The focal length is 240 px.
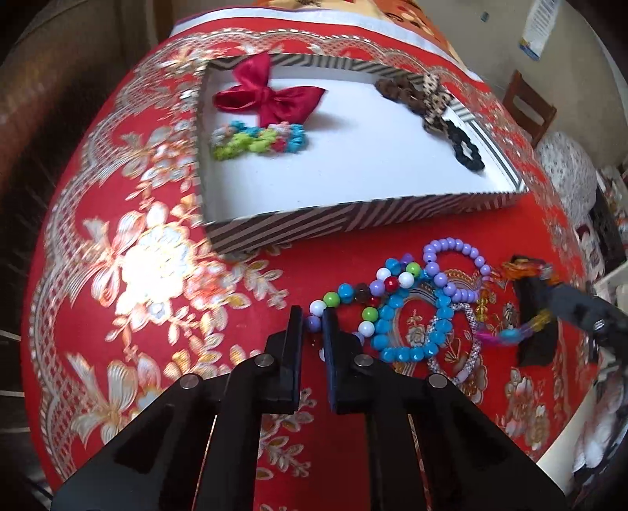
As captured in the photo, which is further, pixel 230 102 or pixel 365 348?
pixel 230 102

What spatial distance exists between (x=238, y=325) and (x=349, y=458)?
10.4cm

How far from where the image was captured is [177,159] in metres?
0.17

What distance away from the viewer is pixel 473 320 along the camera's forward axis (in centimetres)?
14.9

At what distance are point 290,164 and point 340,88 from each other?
16.2cm

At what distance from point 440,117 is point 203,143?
24.0 cm

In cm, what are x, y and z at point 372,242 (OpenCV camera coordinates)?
(4.2, -1.0, 16.3)

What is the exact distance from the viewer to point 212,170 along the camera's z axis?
0.511ft

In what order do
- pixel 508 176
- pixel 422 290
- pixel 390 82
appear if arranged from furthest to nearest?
pixel 390 82
pixel 508 176
pixel 422 290

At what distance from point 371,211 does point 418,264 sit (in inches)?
1.94

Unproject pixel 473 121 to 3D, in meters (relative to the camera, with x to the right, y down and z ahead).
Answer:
(0.223, -0.187, 0.237)

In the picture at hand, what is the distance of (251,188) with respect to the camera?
0.525ft

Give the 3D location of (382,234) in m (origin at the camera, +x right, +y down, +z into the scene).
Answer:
(0.051, -0.017, 0.167)

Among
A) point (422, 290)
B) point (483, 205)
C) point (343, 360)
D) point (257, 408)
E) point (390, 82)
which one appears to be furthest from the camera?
point (390, 82)

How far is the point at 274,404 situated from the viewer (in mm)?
66

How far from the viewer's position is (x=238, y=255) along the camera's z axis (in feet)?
0.47

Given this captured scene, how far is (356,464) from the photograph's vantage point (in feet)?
0.34

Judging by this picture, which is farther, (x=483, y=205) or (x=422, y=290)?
(x=483, y=205)

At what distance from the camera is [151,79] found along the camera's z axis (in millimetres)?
215

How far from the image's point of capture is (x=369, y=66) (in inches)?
9.45

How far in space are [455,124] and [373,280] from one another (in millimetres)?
291

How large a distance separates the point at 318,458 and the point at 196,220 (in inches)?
6.54
